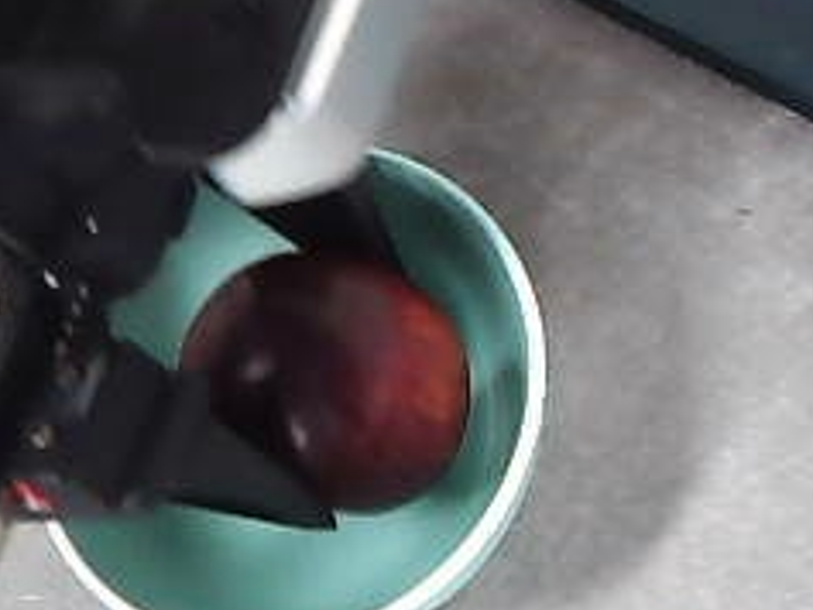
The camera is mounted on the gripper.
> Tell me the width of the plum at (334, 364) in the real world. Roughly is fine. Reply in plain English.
Measured across, the plum at (334, 364) comes to 61 millimeters.
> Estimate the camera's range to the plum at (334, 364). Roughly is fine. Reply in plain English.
Measured from the camera, the plum at (334, 364) is 318 millimeters away.
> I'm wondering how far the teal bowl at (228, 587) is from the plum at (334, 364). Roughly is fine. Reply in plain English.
The segment joining the plum at (334, 364) and the teal bowl at (228, 587) has a length of 69 millimeters.
